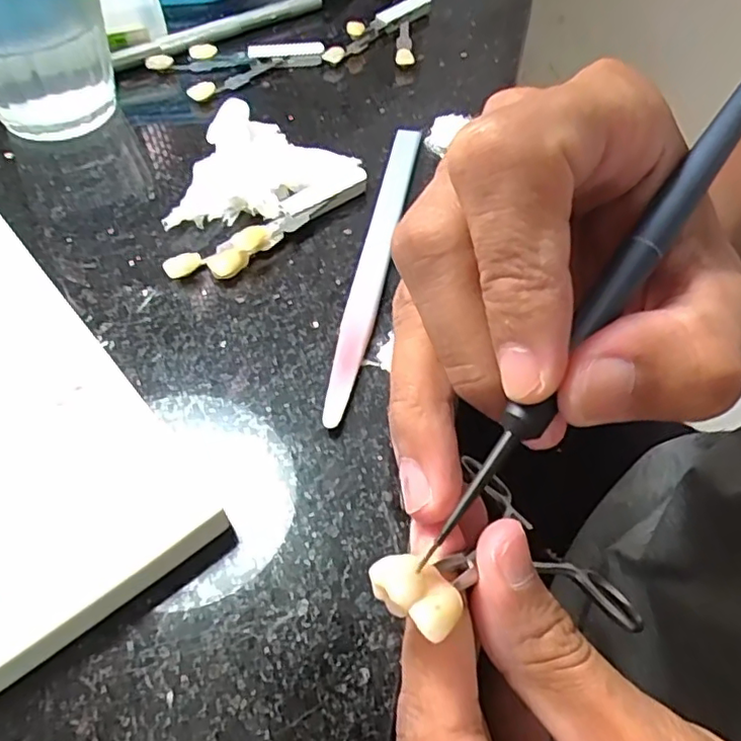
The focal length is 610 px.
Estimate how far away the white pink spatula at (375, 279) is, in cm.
19.9
